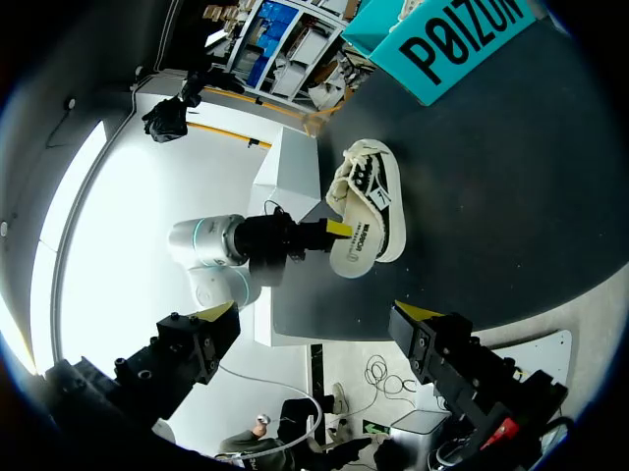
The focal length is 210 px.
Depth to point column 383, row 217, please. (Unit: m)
0.310

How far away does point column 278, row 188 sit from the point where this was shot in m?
0.545

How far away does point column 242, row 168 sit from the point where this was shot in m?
1.826

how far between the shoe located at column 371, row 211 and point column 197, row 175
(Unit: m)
1.801

